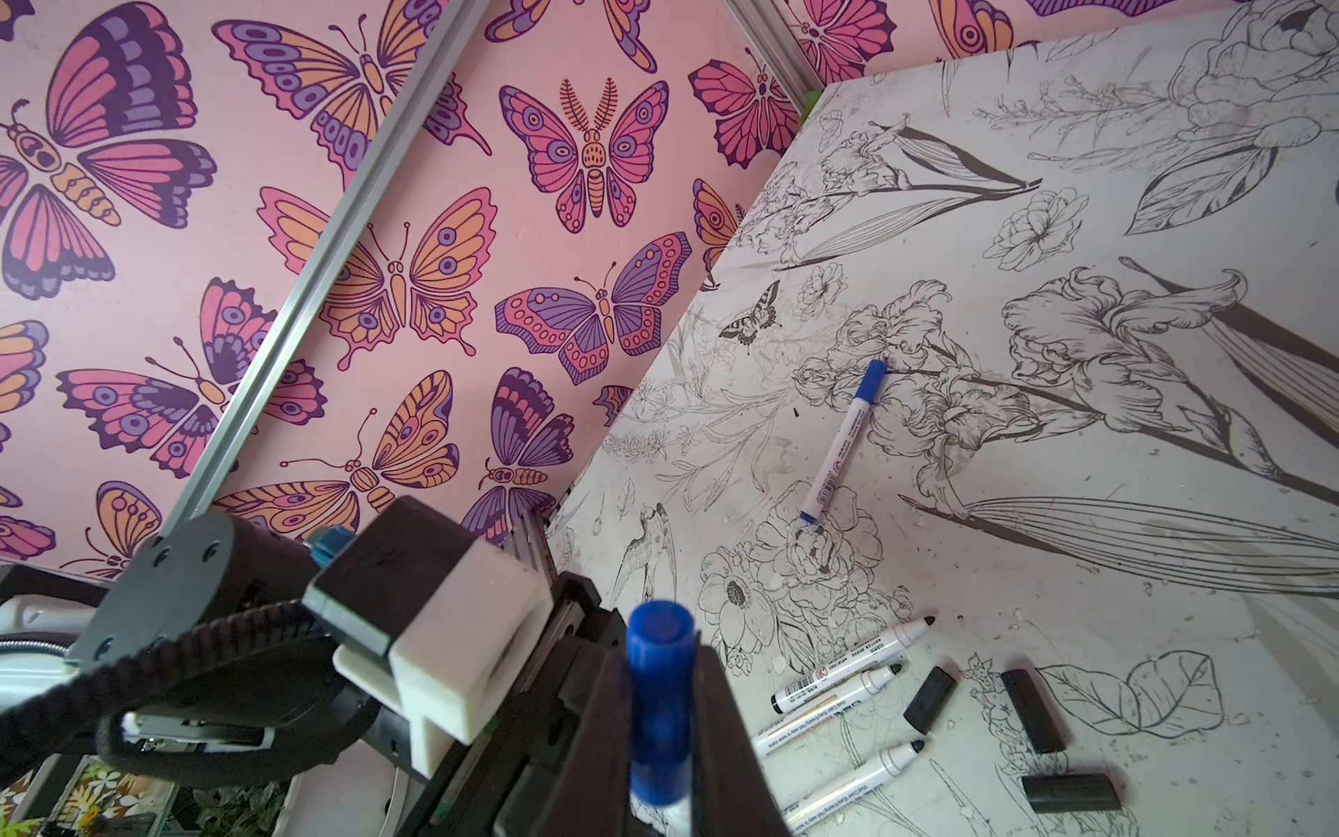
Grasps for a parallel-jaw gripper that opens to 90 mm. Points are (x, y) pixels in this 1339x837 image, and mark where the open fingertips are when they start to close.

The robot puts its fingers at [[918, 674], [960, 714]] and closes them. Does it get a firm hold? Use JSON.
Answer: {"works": true}

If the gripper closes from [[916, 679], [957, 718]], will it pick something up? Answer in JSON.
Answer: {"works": true}

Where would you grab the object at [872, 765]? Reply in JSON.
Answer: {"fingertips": [[905, 687], [952, 737]]}

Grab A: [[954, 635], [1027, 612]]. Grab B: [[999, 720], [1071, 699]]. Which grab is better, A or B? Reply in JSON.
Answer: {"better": "B", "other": "misses"}

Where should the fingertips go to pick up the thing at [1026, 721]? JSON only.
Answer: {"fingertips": [[998, 718], [1073, 704]]}

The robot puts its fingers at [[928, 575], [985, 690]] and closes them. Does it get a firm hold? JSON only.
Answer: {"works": false, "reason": "slips"}

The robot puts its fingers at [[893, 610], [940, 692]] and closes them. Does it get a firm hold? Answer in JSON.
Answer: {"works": false, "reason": "off_balance"}

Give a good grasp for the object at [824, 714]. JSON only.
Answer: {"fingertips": [[827, 647], [863, 727]]}

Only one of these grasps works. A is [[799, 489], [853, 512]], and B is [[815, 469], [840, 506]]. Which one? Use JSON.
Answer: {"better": "B", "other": "off_balance"}

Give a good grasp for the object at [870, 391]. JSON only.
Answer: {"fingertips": [[822, 437], [877, 453]]}

